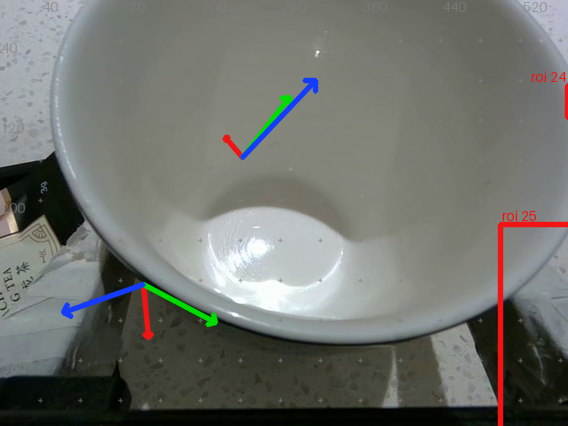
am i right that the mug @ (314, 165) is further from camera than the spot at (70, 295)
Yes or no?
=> Yes
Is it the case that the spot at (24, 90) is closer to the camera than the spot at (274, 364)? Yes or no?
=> No
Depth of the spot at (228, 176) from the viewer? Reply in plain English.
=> The spot at (228, 176) sits about 13 cm away.
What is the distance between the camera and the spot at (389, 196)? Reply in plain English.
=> About 12 cm from the camera.
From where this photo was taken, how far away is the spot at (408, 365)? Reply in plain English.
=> Looks like 14 cm.
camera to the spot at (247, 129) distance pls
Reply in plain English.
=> The spot at (247, 129) sits about 13 cm away.
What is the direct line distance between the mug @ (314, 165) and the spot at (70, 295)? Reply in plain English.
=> Looks like 9 cm.
